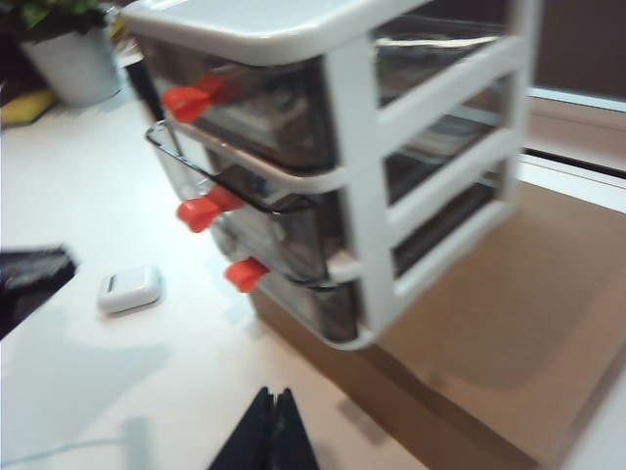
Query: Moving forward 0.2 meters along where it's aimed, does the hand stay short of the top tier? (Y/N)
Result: N
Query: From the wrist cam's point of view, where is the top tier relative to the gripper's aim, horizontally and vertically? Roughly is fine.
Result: In the wrist camera view, aligning the jaws with the top tier takes a move of 0.02 meters left and 0.06 meters up.
